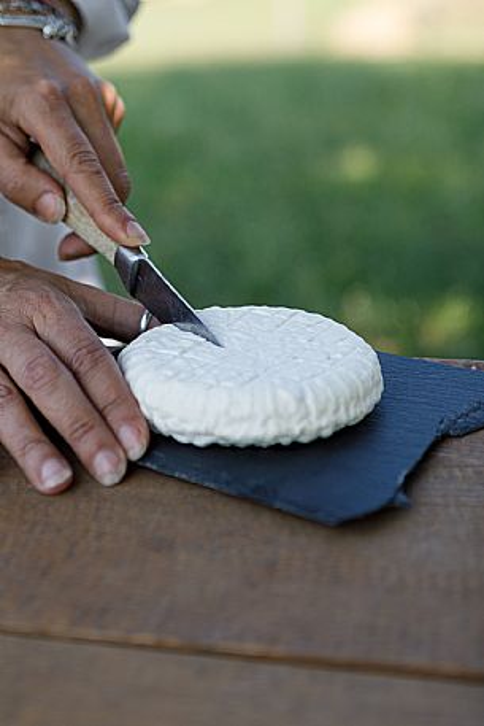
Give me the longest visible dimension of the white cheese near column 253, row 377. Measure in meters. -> Maybe 0.115 m.
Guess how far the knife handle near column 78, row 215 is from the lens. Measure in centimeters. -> Estimated at 87.2 cm.
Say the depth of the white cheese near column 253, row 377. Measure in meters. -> 0.749 m.
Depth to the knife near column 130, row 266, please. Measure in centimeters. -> Depth: 82.9 cm.
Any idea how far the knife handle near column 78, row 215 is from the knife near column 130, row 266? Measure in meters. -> Straight line: 0.061 m.
